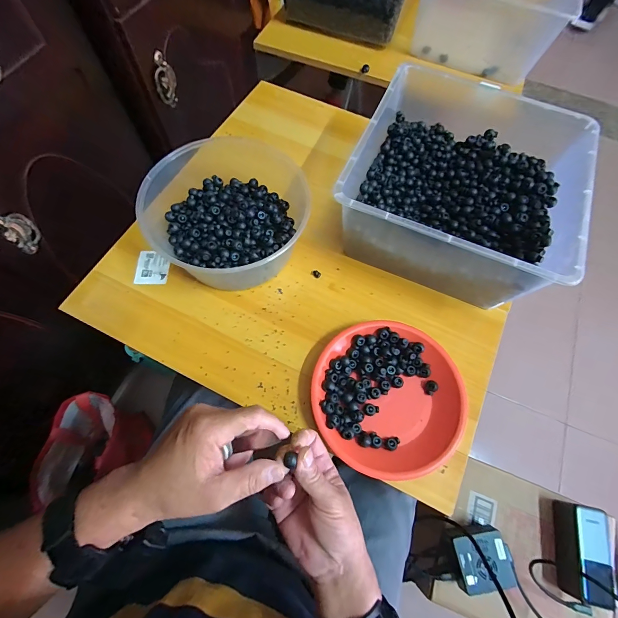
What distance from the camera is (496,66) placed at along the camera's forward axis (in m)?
0.690

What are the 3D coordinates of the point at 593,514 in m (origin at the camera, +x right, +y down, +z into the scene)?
(0.439, 0.317, 0.501)

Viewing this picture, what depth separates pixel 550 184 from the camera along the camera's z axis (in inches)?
18.81

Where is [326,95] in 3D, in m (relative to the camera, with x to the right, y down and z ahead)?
(0.069, -0.852, 1.318)

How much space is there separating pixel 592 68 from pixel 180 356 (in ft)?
7.773

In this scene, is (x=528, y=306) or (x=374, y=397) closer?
(x=374, y=397)

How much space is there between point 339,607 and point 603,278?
179.8cm

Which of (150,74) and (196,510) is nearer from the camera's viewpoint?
(196,510)

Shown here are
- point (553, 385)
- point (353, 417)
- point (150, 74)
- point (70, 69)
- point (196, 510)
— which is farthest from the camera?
point (553, 385)

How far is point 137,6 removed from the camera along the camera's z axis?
18.82 inches

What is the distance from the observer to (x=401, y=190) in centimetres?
53.9

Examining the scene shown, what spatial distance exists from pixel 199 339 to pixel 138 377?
1.954ft

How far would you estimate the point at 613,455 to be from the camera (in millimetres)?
1337

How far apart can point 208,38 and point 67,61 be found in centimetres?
27.2

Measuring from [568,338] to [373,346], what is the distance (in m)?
0.799

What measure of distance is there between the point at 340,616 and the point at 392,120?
2.128 ft

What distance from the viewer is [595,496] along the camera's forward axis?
4.373 feet

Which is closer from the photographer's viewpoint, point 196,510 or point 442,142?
point 196,510

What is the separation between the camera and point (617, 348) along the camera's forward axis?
140.8cm

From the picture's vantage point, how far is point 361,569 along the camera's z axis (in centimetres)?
30.8

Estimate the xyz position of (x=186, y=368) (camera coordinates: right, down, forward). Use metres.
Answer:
(-0.168, 0.082, 0.452)

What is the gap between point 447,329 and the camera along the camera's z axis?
487 millimetres

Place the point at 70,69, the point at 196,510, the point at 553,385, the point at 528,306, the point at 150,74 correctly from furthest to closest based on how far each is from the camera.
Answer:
the point at 528,306 > the point at 553,385 > the point at 150,74 > the point at 70,69 > the point at 196,510
